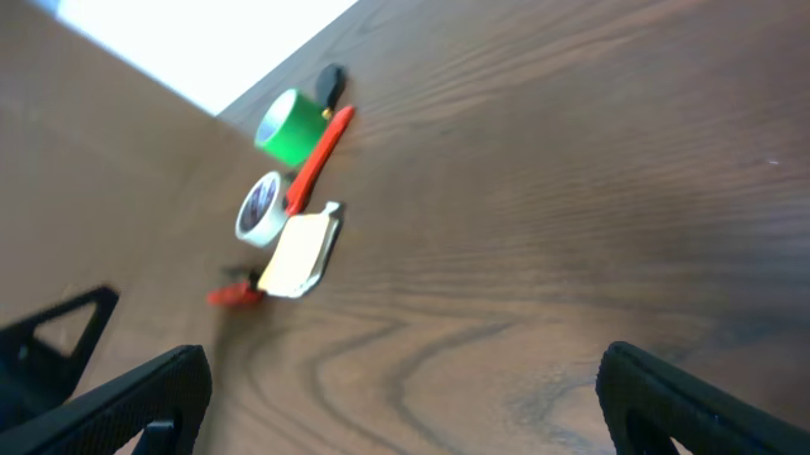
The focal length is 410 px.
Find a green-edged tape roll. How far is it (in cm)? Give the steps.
Location: (294, 121)
Edge pixels: (274, 156), (309, 100)
Size in the image = √((309 − 274)² + (156 − 100)²) = 66 px
Actual size ≈ 8.1 cm
Distance = focal length × actual size / size in the image = 410 × 8.1 / 66 = 50.3 cm
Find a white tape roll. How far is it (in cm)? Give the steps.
Location: (262, 216)
Edge pixels: (249, 242), (281, 178)
Size in the image = √((281 − 249)² + (242 − 178)²) = 72 px
Actual size ≈ 8.6 cm
Distance = focal length × actual size / size in the image = 410 × 8.6 / 72 = 49.0 cm
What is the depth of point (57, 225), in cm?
80.5
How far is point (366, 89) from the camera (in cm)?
48.7
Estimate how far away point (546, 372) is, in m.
0.203
